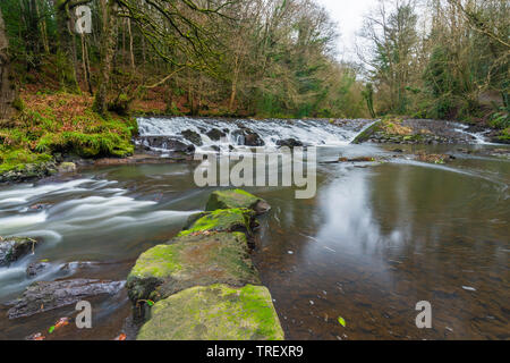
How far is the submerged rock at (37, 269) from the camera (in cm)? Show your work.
Edge pixels: (26, 273), (49, 262)
Actual size ~ 25.1 cm
Size in pixels = sqrt((49 - 26)**2 + (273 - 262)**2) = 25 px
Focal length ~ 250 px
Depth = focal length * actual size / size in pixels = 250 * 25.1 / 25 = 251.0 cm
